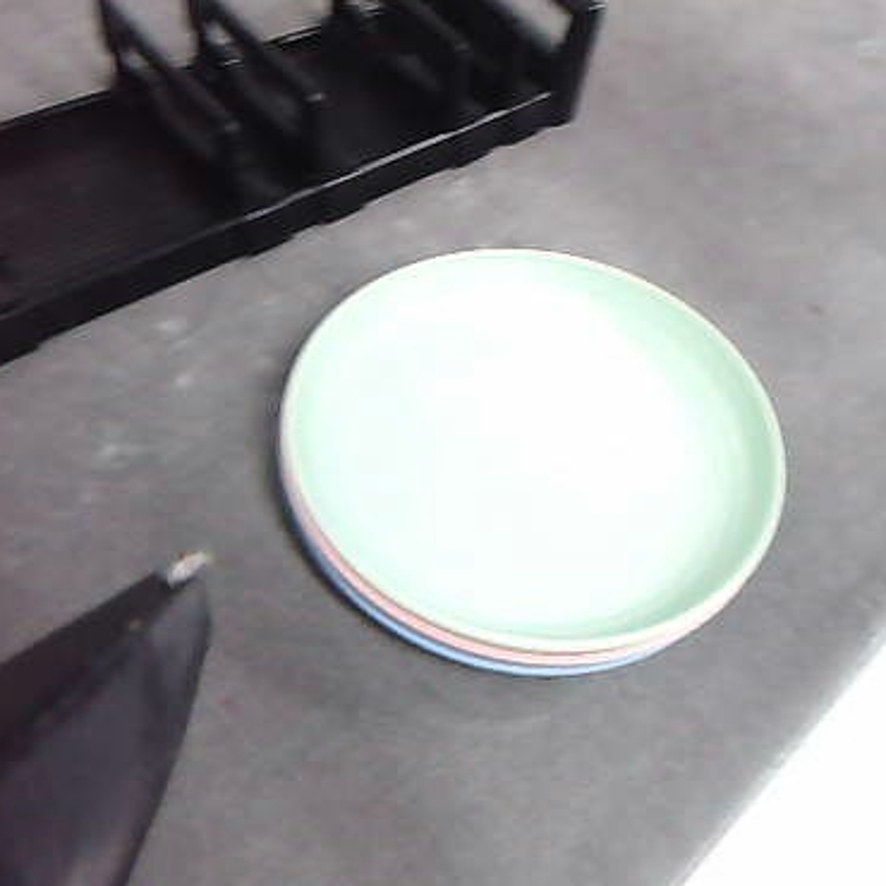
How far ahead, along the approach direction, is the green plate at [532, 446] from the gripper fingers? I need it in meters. 0.322 m
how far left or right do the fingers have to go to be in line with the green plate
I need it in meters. 0.017 m to the left
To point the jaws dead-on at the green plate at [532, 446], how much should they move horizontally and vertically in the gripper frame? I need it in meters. 0.017 m to the left, then 0.147 m down
